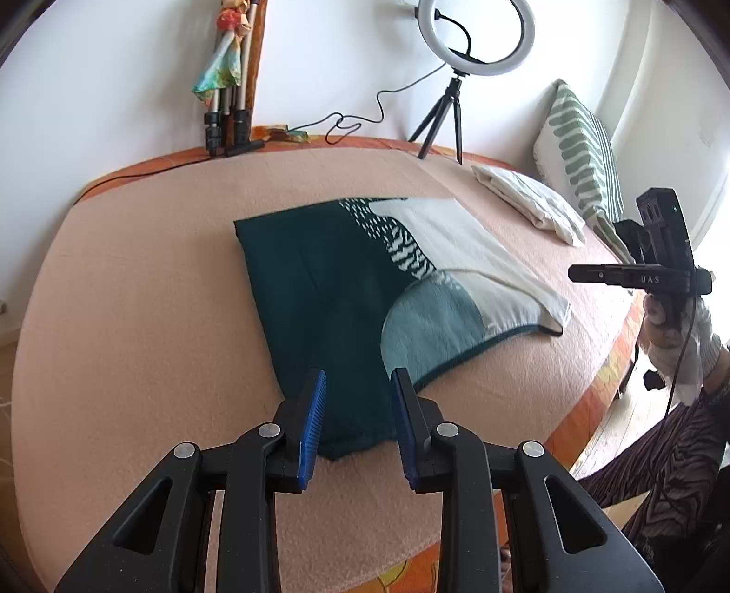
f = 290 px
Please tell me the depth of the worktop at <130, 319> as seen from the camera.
about 177 mm

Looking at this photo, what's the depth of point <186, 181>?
about 325 mm

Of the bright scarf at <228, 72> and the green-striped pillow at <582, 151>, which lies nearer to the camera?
the bright scarf

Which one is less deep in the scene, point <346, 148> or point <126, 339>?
point <126, 339>

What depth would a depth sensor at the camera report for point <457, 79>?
about 454 mm

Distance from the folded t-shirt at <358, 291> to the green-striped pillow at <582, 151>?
about 1024 mm

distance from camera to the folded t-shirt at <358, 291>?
about 210 mm

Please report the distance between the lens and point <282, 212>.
about 256 mm

